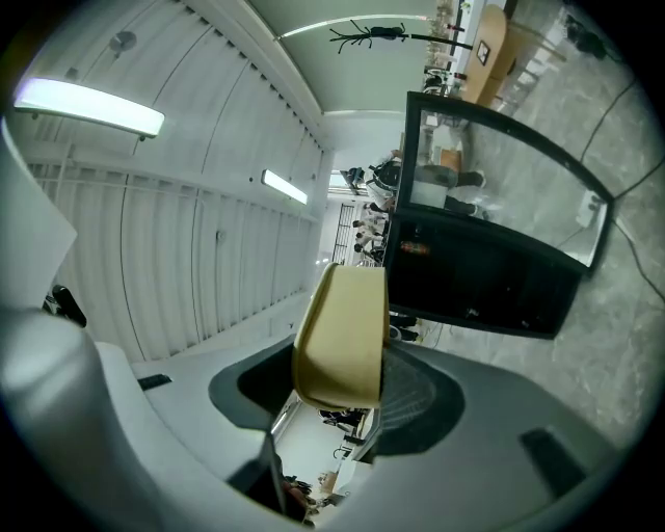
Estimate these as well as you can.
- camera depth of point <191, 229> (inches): 49.2
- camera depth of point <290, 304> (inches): 131.8
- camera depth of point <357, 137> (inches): 111.3
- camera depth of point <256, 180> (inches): 74.8
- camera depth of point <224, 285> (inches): 70.9
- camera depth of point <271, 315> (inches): 108.6
